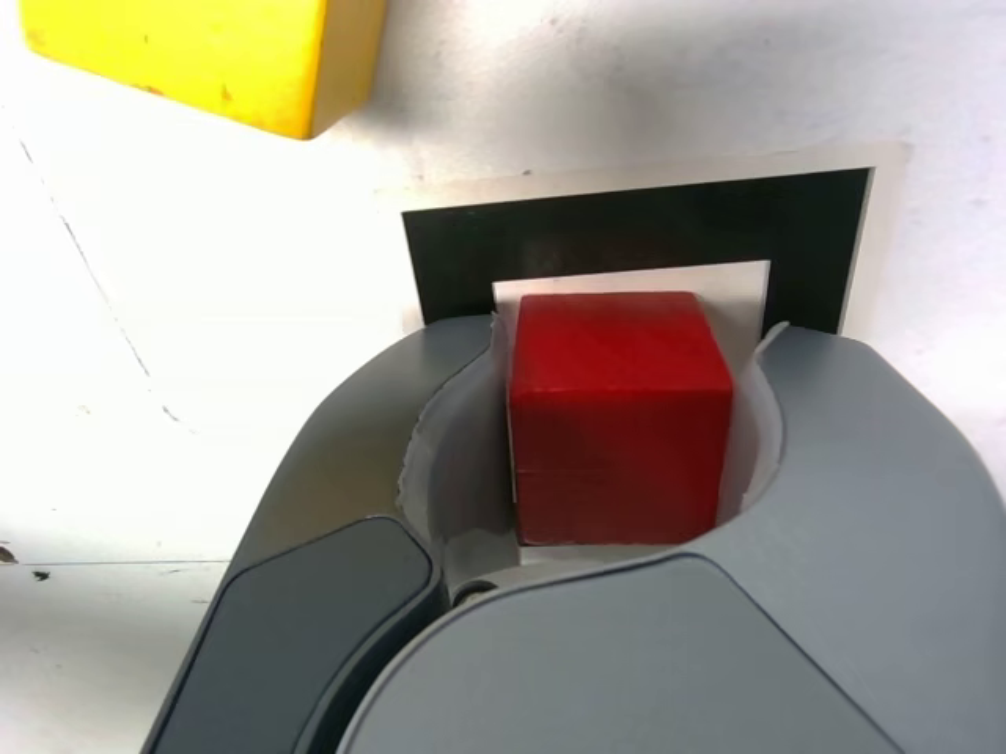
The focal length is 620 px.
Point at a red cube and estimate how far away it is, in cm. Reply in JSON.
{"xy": [620, 380], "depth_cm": 11.1}
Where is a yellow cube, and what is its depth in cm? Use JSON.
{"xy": [280, 66], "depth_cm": 8.3}
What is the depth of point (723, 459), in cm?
11.4
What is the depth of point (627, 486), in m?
0.119
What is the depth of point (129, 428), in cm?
17.4
